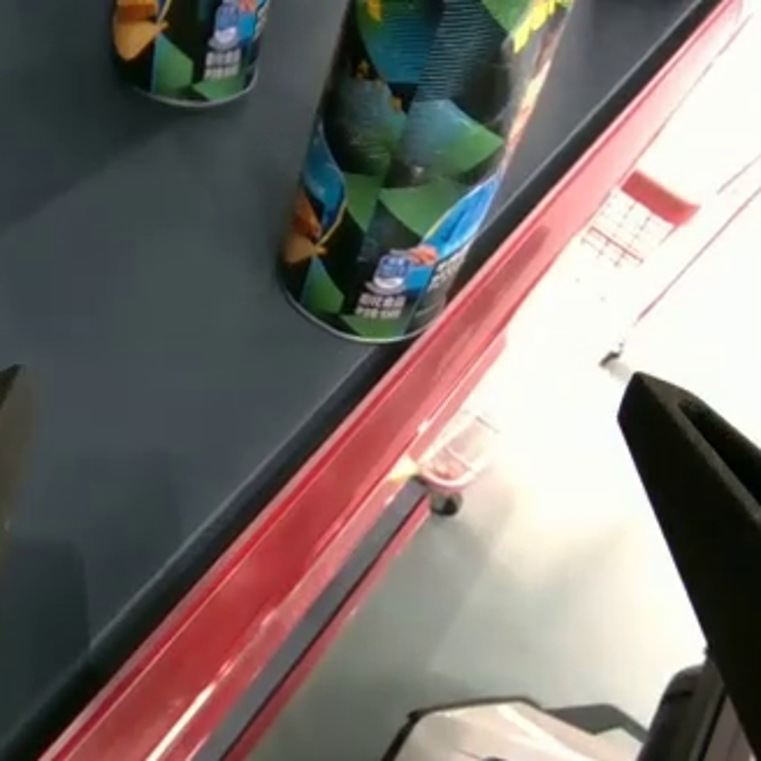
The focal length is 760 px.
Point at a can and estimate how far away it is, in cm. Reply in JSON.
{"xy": [439, 73], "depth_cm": 19.5}
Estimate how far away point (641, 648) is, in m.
1.26
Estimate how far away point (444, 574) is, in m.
1.24
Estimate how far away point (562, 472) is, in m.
1.40
